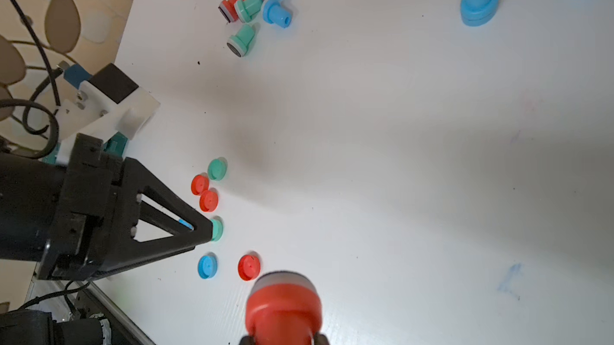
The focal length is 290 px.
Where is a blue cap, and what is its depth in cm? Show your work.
Location: (275, 14)
Endpoints: (264, 3), (287, 26)
Apparent span = √((287 - 264)² + (26 - 3)²) = 33 px
Actual span ≈ 3.9 cm
Distance from the camera = focal length · actual span / apparent span = 290 · 3.9 / 33 = 34.3 cm
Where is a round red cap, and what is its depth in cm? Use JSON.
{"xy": [200, 183], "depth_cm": 38.9}
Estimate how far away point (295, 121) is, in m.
0.326
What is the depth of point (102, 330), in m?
0.428
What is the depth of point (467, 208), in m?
0.227
